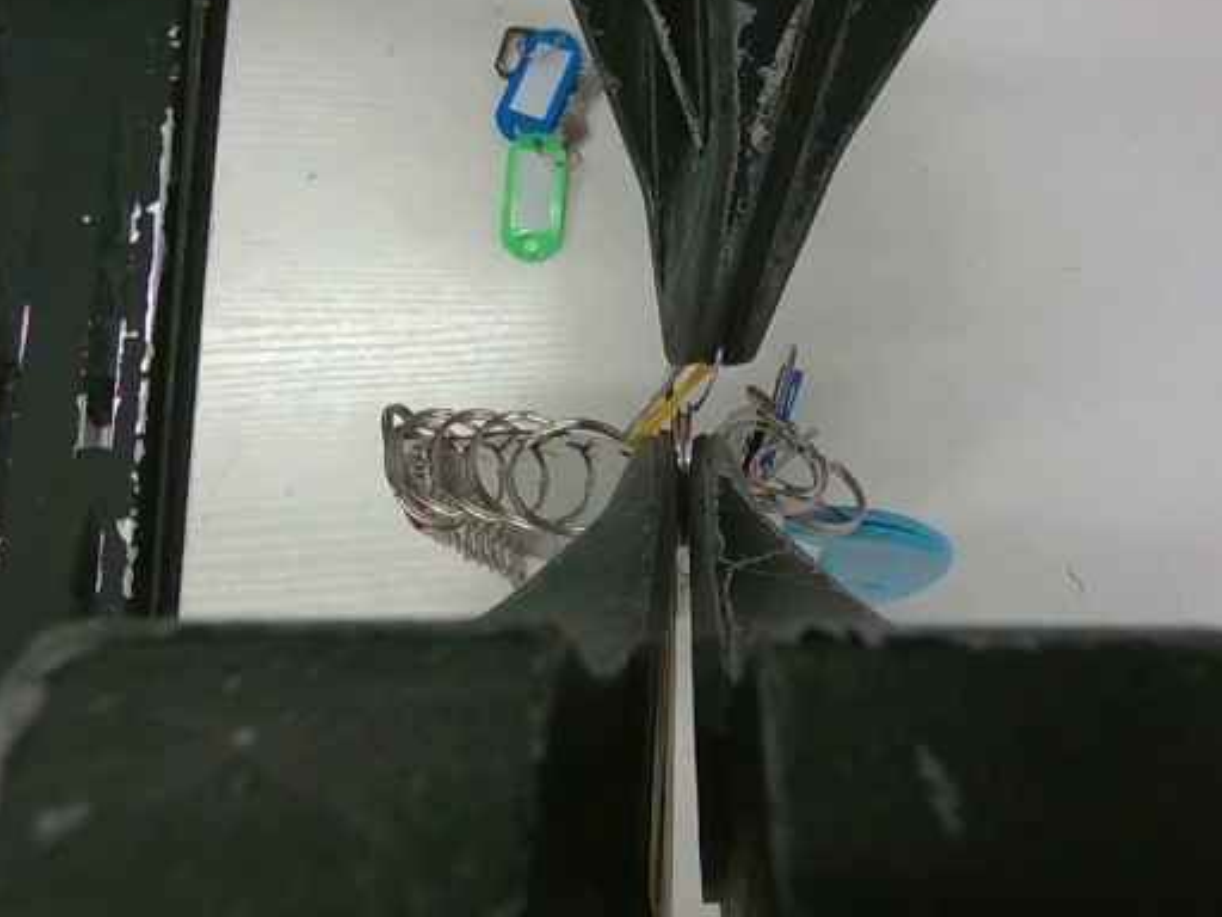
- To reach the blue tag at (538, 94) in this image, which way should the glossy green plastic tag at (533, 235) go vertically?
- up
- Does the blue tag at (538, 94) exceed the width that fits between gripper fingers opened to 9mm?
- yes
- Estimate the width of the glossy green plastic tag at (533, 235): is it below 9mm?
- no
